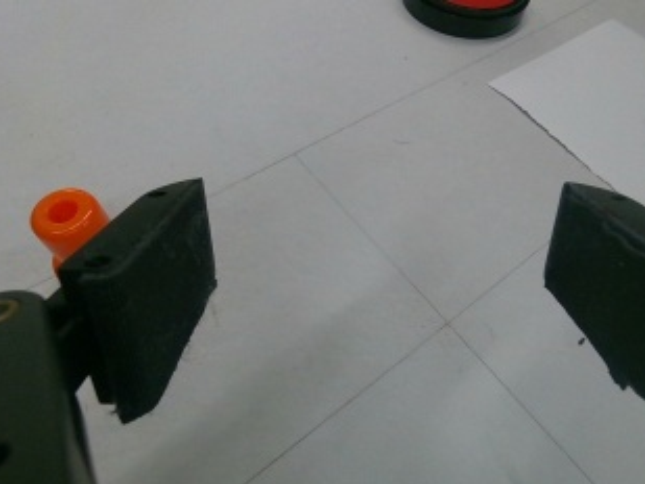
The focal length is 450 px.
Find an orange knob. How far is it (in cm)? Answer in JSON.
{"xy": [69, 218], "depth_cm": 12.7}
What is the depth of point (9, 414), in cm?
4.9
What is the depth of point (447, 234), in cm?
17.1
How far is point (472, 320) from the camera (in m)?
0.153
